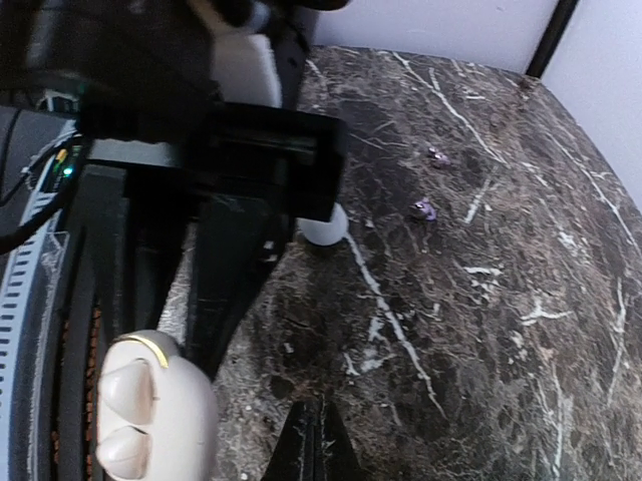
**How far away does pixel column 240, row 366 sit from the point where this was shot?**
roughly 0.225 meters

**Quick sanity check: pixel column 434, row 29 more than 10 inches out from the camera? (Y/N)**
Y

